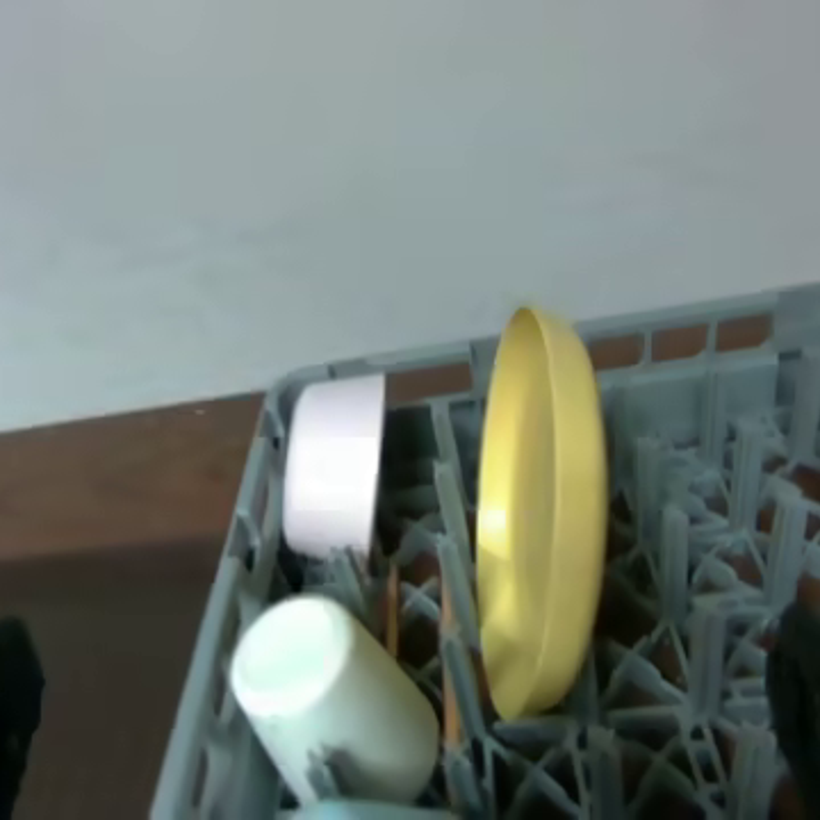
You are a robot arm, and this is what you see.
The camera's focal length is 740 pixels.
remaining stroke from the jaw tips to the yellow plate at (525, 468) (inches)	10.7
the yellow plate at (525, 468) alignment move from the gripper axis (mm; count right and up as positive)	+70, -120
